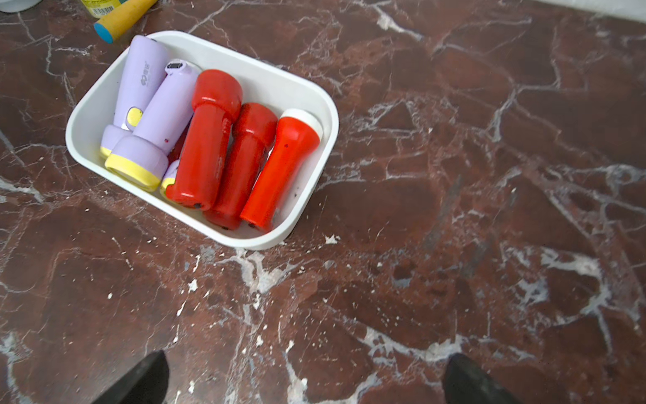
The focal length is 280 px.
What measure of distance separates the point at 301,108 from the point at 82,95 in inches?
11.71

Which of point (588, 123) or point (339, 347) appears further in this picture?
point (588, 123)

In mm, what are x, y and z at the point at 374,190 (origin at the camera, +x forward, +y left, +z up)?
(306, -53, 11)

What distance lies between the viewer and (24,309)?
255 mm

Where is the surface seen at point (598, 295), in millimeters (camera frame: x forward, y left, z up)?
(274, -249, -80)

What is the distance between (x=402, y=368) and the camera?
0.815ft

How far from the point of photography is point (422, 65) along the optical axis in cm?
36.6

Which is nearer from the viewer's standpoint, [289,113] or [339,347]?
[339,347]

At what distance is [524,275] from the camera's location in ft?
0.914

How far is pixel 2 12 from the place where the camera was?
15.69 inches

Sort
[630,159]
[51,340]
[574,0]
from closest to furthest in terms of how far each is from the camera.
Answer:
[51,340] → [630,159] → [574,0]

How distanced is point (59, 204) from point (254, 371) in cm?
27.7

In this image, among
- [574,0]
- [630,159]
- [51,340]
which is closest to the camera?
[51,340]

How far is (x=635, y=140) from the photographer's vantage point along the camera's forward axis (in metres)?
0.332

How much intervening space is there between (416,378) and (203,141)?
266 millimetres

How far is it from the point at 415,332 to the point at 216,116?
10.12 inches

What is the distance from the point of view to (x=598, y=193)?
0.309 meters

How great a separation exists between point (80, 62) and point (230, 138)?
0.277 metres

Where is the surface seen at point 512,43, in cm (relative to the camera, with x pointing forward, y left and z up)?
(37.9, -23.9, 18.8)

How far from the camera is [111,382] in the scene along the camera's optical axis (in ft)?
0.775

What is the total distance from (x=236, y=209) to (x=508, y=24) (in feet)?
1.364

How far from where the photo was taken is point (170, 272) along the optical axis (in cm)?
27.1
